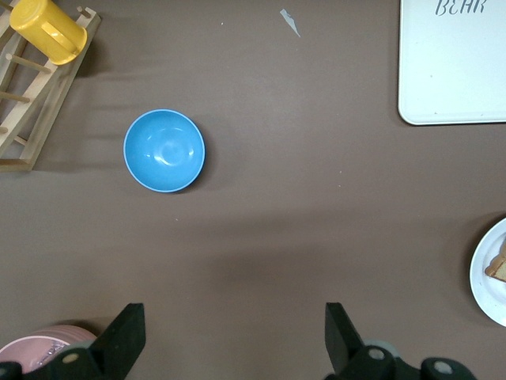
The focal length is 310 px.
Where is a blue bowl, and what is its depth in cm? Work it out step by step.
Position in the image: (164, 150)
Opposite edges: (164, 109), (164, 191)
Apparent span = 191 − 109 = 82 px
Physical span ≈ 13.6 cm
Depth = focal length × physical span / apparent span = 310 × 13.6 / 82 = 51.4 cm
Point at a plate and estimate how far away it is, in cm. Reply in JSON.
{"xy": [489, 290], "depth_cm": 54.8}
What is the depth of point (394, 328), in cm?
57.2
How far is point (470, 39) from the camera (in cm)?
50.8
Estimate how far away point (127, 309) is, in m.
0.142
